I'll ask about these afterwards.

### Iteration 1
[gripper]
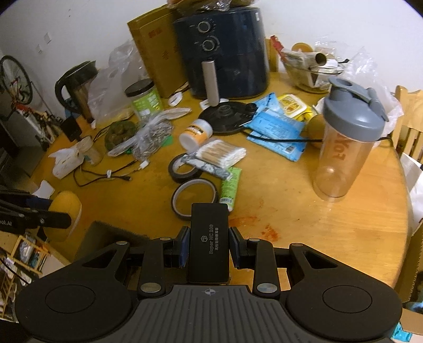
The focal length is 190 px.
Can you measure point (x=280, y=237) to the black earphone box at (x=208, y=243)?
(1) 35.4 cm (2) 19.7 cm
2
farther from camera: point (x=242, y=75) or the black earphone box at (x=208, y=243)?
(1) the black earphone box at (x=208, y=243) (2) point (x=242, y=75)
2
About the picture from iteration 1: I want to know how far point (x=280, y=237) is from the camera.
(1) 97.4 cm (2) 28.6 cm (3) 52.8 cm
2

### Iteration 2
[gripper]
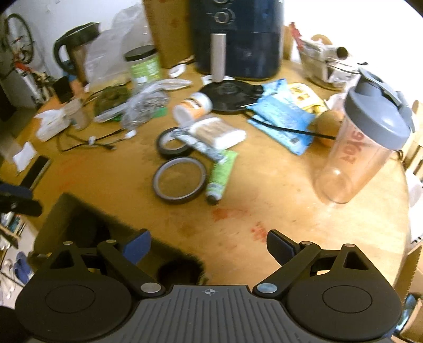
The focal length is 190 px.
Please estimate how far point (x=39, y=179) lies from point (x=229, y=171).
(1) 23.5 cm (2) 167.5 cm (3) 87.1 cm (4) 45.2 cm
4

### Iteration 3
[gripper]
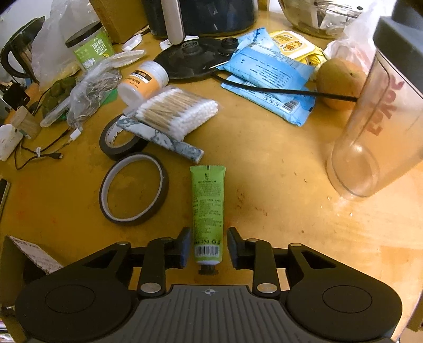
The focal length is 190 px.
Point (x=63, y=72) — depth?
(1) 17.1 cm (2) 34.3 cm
2
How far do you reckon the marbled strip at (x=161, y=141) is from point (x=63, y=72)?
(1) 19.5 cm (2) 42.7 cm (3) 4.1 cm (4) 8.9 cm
2

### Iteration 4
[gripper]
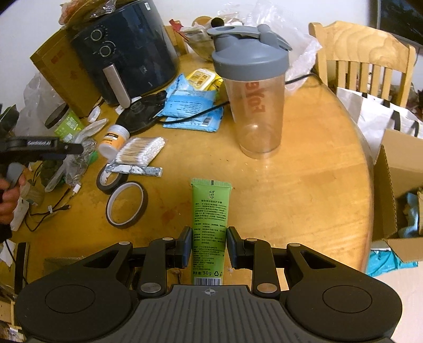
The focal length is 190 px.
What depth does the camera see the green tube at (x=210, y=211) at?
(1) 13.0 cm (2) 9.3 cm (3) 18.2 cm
1
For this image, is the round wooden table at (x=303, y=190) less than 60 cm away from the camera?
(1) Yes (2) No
1

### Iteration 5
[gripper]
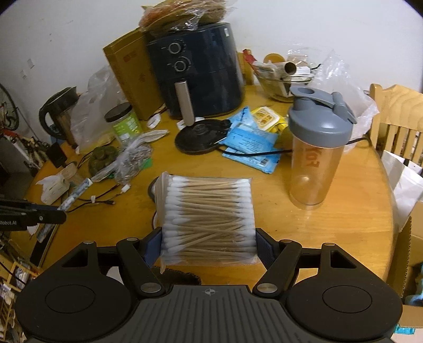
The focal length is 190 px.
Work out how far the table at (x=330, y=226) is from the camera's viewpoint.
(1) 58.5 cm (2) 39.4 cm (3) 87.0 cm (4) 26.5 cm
4
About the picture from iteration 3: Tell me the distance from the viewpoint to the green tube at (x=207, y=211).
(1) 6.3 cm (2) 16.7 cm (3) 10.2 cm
2
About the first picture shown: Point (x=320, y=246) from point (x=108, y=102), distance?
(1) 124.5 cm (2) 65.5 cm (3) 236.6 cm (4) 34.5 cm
2

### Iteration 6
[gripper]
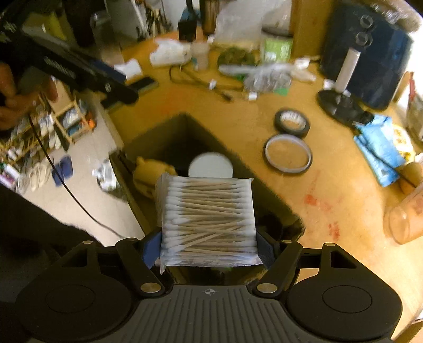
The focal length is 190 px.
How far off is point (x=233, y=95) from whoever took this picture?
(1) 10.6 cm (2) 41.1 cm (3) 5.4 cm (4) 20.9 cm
2
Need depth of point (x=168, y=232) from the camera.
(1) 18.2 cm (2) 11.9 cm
2
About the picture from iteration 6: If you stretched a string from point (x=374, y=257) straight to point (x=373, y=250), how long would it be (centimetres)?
1.2 cm
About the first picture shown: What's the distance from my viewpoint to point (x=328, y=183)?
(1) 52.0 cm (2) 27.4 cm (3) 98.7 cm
2
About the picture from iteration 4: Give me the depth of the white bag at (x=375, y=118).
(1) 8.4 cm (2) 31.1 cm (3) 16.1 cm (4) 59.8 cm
2
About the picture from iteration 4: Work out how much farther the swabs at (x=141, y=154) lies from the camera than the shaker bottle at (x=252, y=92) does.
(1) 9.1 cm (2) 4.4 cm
1
